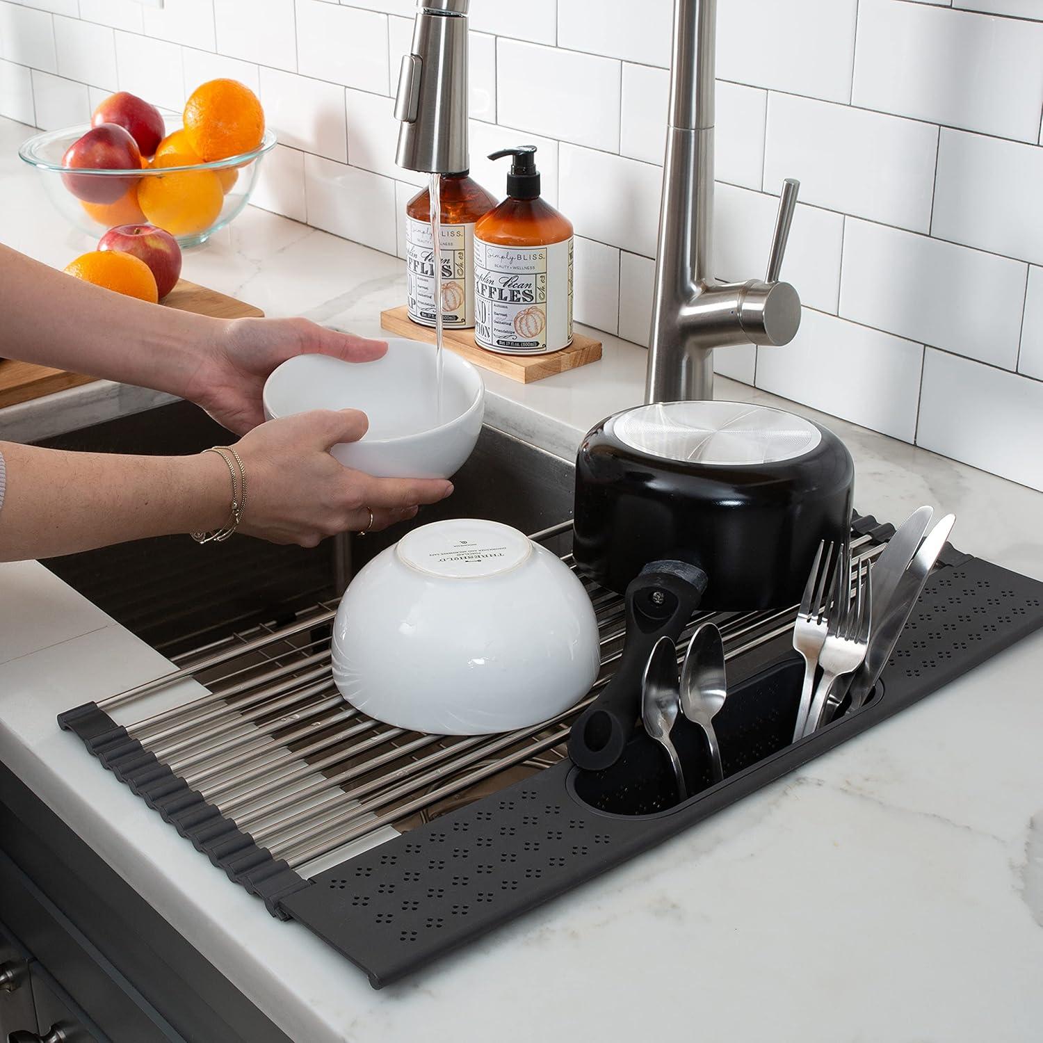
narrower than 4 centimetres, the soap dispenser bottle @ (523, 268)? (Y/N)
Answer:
N.
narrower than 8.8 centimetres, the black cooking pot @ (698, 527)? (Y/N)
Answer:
N.
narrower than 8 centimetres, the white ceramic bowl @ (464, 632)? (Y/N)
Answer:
N.
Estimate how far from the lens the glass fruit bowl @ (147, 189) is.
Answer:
Looks like 76.8 inches.
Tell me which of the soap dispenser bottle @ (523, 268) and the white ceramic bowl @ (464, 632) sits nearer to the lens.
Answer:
The white ceramic bowl, it seems.
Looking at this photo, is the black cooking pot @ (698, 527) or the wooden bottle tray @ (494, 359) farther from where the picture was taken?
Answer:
The wooden bottle tray, by depth.
